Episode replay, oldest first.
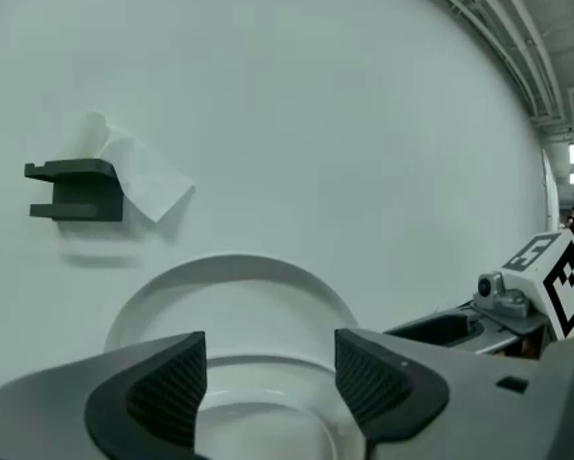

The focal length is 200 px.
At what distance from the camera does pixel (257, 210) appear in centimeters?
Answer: The depth is 41.3 cm.
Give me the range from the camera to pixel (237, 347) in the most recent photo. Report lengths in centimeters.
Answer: Roughly 23.7 cm from the viewpoint.
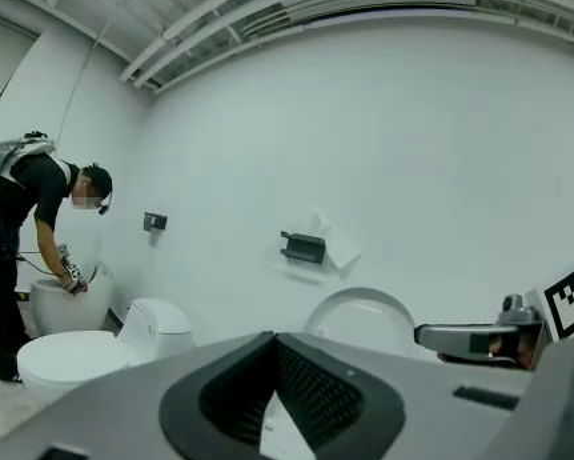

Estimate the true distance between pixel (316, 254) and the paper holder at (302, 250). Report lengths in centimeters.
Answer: My estimate is 6.4 cm.
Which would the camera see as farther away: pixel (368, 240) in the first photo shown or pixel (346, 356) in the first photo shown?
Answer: Probably pixel (368, 240) in the first photo shown.
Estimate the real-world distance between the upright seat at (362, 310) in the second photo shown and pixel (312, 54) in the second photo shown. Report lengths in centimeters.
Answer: It's about 157.6 cm.
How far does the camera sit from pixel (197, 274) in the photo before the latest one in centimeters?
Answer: Roughly 22.7 cm.
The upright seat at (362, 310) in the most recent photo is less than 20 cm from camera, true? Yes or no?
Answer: No.
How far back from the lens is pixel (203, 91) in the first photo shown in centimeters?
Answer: I'd say 37.3 cm.
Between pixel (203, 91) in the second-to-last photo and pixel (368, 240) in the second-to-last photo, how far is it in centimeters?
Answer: I'd say 52.7 cm.
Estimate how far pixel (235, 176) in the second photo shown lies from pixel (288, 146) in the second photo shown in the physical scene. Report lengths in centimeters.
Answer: approx 36.2 cm
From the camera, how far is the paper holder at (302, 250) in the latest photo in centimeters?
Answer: Its depth is about 85.0 cm.
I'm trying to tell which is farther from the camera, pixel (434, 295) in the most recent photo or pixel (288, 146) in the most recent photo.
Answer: The farther one is pixel (288, 146) in the most recent photo.
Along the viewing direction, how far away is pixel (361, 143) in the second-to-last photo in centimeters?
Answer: Close to 49.6 cm.
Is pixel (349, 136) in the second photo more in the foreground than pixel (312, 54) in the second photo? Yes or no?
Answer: Yes.
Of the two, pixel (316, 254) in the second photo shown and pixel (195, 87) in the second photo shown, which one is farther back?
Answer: pixel (195, 87) in the second photo shown
